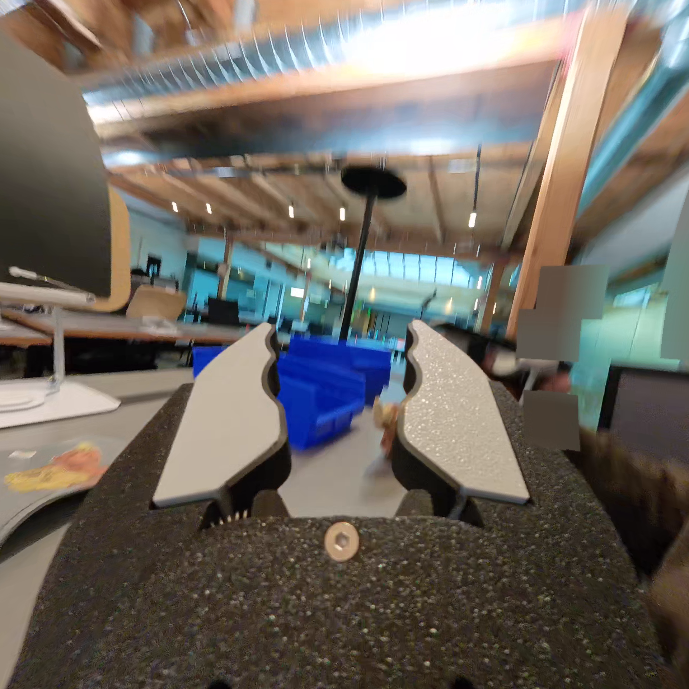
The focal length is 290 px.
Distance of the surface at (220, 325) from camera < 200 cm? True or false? False
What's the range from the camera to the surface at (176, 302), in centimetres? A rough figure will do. Close to 203 cm.
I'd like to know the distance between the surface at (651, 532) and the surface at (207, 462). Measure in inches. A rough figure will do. Estimated: 16 in.
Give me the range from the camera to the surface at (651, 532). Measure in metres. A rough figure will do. 0.27 m from the camera.
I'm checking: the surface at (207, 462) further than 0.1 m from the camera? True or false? False
